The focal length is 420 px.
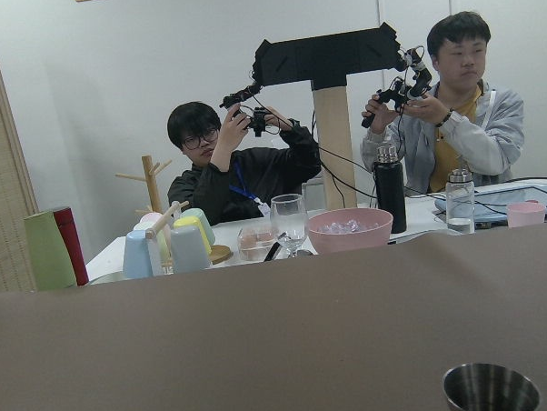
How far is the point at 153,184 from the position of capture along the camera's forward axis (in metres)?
1.111

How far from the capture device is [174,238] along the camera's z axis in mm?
823

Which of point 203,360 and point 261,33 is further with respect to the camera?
point 261,33

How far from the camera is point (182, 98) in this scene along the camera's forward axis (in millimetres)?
2532

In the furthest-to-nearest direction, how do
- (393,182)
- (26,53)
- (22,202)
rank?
(26,53), (22,202), (393,182)

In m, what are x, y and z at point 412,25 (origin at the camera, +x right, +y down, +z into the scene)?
(0.823, -1.065, 2.486)

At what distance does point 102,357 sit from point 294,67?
0.987 m

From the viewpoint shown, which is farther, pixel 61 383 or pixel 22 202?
pixel 22 202

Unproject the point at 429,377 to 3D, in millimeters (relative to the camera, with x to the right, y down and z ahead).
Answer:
(151, 167, 410)

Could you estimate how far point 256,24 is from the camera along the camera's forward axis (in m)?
2.460

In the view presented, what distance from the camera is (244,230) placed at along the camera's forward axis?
3.646 ft

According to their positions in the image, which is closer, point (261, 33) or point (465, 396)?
point (465, 396)

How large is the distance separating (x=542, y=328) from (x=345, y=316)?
217 millimetres

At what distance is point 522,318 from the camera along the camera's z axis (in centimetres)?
48.3

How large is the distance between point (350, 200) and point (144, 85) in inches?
66.53

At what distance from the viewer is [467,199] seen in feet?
3.120

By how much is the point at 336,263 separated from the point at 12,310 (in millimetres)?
548

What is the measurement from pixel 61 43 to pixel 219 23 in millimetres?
920

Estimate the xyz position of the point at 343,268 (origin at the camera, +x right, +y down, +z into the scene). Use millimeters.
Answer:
(114, 102, 686)

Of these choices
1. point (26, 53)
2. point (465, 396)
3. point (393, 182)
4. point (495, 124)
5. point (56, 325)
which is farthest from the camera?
point (26, 53)

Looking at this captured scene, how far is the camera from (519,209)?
94.9cm

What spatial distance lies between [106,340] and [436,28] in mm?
1432

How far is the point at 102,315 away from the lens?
25.32 inches
